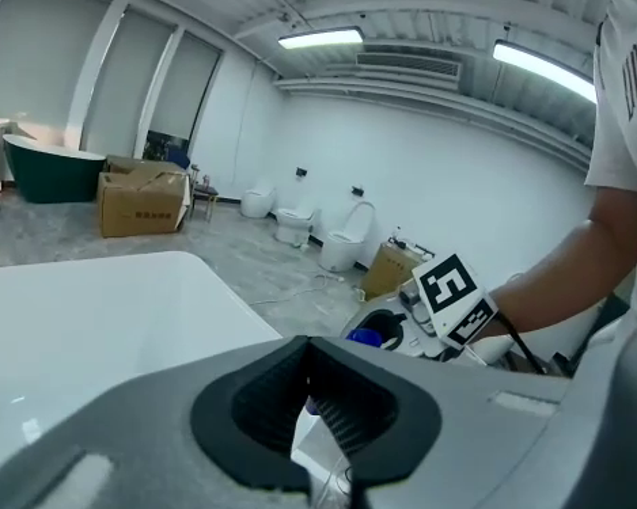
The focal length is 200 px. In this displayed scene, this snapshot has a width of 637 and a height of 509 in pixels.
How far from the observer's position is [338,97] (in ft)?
10.07

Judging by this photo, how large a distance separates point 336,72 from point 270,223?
2.95 meters

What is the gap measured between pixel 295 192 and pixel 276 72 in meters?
2.56

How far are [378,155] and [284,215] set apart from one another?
1.76m

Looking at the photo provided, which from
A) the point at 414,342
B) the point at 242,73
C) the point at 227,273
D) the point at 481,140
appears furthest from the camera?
the point at 242,73

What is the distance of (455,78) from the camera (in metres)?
1.64

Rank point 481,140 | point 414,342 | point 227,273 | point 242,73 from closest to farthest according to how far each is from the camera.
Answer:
point 414,342 < point 227,273 < point 481,140 < point 242,73

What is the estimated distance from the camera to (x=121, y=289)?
0.51 metres

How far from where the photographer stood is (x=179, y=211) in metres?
1.85

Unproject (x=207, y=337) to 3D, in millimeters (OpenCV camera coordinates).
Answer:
(-409, 316, 676)

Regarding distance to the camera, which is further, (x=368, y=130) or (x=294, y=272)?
(x=368, y=130)

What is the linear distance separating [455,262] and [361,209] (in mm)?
2934

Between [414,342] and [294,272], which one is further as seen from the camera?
[294,272]

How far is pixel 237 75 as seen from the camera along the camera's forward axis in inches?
106.52

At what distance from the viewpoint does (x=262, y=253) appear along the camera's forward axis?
8.110ft

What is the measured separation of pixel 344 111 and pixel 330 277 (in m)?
2.87

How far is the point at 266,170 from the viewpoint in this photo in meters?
4.12

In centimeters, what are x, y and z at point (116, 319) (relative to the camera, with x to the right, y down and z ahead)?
(-70.5, 24.6, 51.7)

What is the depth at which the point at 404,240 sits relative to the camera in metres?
2.75

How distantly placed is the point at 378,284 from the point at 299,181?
2.50 metres

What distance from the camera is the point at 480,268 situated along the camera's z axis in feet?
8.04

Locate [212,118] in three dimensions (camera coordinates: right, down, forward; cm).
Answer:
(-181.5, -236.1, 284.3)

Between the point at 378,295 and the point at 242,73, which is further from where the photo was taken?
the point at 242,73
